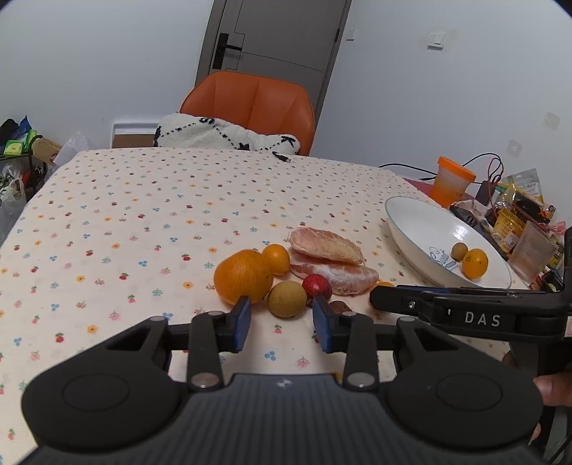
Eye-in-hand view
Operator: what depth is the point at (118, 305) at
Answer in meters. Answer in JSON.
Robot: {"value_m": 0.156}
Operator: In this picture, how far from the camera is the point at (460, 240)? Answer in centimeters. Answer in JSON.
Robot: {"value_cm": 35.3}
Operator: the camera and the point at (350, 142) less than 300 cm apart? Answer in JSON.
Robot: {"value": true}
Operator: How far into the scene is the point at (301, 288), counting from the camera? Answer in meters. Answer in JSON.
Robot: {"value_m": 0.190}
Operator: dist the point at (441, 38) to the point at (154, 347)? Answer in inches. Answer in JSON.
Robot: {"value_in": 56.0}
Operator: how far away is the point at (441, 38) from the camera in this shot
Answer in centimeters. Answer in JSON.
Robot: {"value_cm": 79.5}
